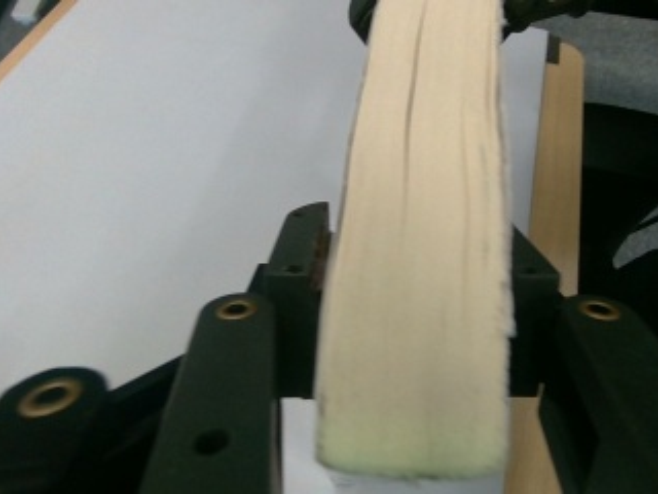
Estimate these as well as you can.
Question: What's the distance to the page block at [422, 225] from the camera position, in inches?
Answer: 2.9 in.

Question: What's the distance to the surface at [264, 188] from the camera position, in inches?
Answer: 14.8 in.

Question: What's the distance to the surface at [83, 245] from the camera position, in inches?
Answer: 14.1 in.

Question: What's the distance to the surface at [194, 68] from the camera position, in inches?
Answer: 17.7 in.

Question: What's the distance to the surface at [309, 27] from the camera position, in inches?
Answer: 18.6 in.

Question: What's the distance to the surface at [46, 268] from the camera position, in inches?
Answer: 13.8 in.

